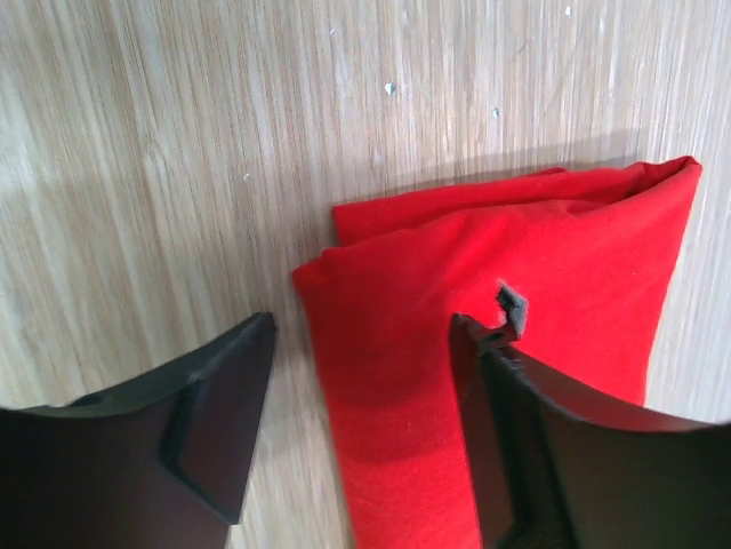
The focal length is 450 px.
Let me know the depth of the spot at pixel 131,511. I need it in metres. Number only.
0.07
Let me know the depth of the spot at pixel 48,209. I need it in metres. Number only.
0.11
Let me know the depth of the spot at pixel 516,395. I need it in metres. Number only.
0.09
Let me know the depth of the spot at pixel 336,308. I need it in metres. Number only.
0.14
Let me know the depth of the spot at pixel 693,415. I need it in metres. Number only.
0.41
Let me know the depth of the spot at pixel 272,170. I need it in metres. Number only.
0.14
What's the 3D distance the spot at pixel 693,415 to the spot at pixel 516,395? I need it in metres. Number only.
0.44
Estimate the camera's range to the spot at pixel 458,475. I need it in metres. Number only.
0.18
